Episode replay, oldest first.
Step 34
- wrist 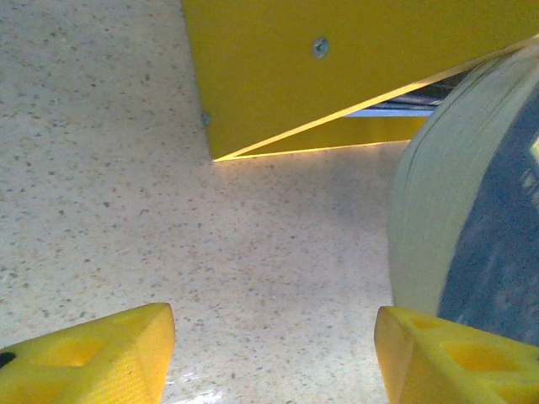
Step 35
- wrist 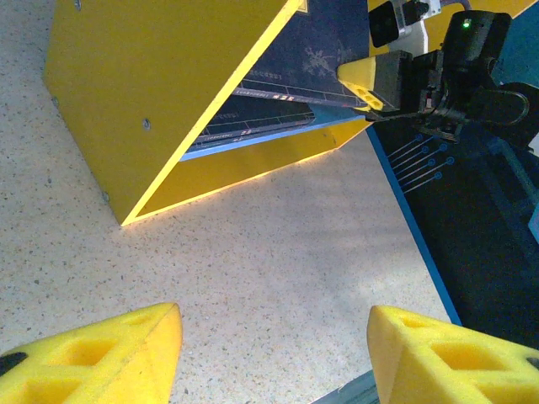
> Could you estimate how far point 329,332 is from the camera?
47.5 cm
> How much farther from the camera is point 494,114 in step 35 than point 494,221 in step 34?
22.0 cm
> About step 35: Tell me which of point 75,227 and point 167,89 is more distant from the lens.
Point 75,227
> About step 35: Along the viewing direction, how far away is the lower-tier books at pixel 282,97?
29.3 cm
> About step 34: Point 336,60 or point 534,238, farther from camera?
Point 336,60
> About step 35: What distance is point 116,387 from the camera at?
5.8 cm
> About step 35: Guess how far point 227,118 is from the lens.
29.5 cm
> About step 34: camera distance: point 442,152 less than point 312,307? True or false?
True
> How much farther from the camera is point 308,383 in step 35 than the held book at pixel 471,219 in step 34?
28.4 cm
